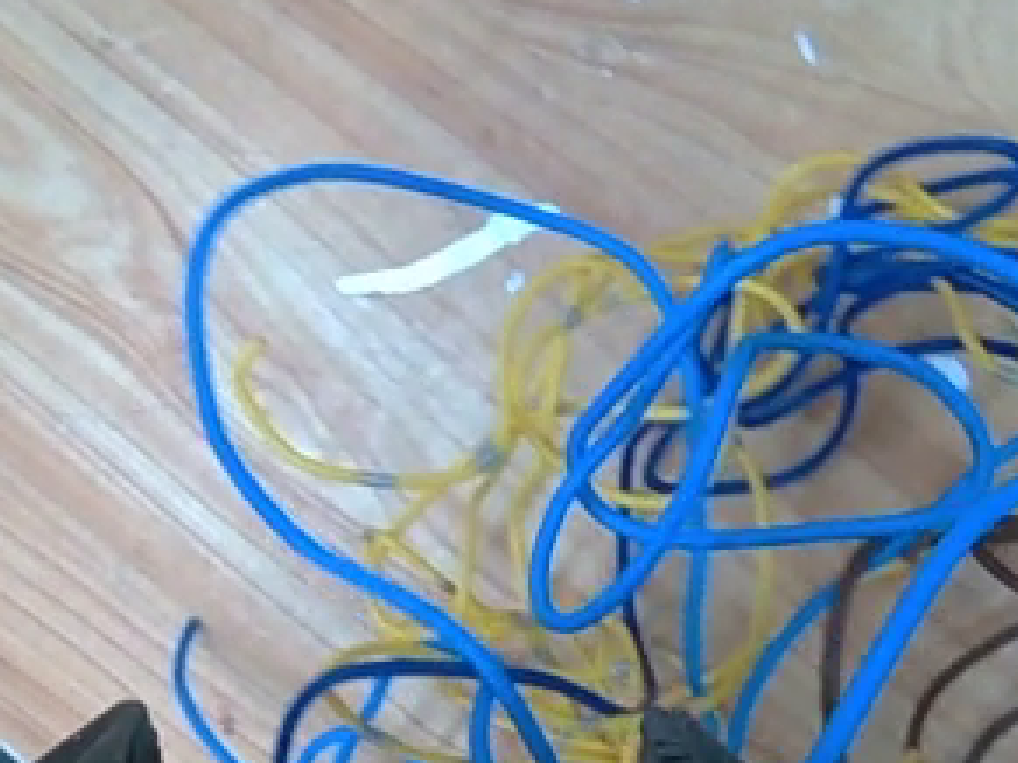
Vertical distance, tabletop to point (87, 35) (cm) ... 0.0
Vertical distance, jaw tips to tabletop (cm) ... 7.4
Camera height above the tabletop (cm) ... 21.1
